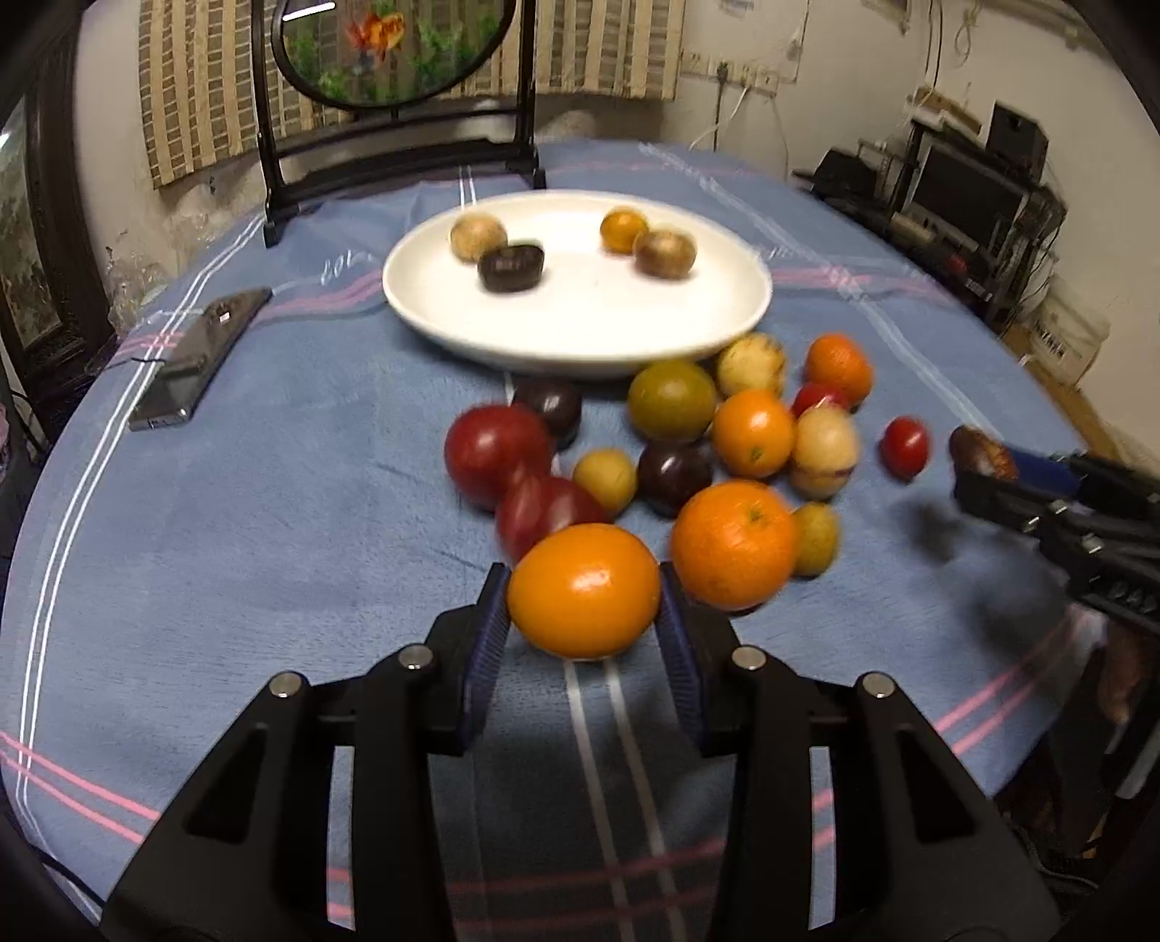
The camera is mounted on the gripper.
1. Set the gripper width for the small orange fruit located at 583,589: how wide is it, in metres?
It measures about 0.036 metres.
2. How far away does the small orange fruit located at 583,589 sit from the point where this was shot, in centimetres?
Around 9.5 centimetres.
